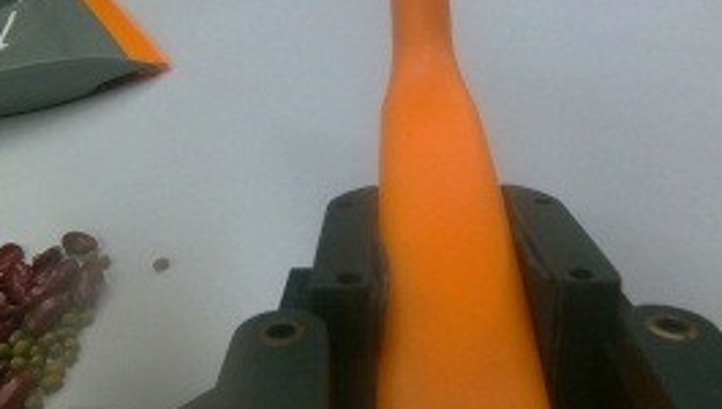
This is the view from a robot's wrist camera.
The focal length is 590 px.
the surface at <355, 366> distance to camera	3.1in
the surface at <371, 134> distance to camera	9.4in
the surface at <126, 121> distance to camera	10.8in
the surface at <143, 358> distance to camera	6.8in
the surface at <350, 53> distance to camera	11.5in
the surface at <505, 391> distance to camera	2.8in
